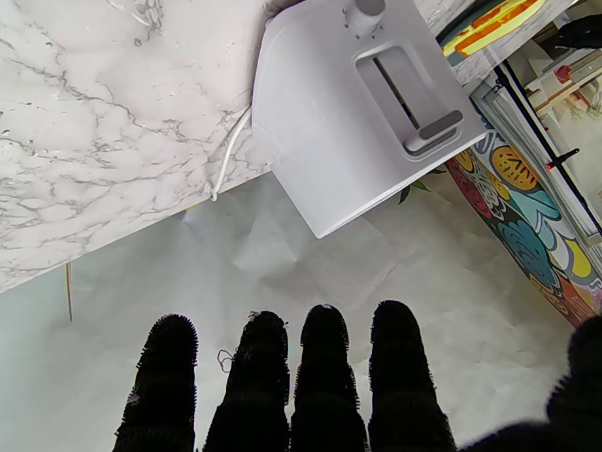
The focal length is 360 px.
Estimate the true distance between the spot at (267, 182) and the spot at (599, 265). My estimate is 120.1 cm.
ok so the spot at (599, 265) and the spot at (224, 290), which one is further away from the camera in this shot It would be the spot at (599, 265).
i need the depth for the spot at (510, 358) 95.0 cm or so.
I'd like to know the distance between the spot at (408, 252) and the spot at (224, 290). approx 52.2 cm
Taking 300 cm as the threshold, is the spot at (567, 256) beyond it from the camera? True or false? false
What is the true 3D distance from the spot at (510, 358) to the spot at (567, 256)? Somewhere around 48.4 cm.
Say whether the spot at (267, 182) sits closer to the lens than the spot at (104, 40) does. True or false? false
